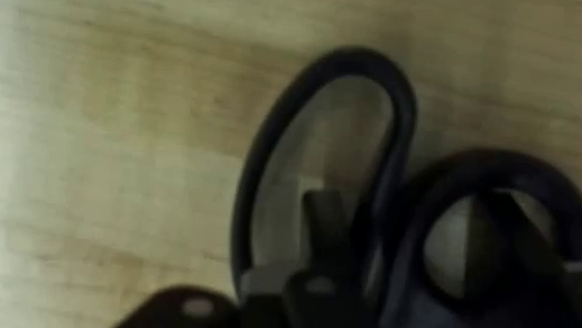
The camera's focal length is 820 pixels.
What depth does the camera see pixel (285, 91) at? Give it in inches.
Answer: 6.6
Estimate how far from the lens pixel (317, 274) is. Give it in inches.
Answer: 5.0
Report the depth value at pixel (465, 111). Give it in inches.
Answer: 6.7
Find the depth of pixel (194, 166). Give it in inches.
Answer: 6.9
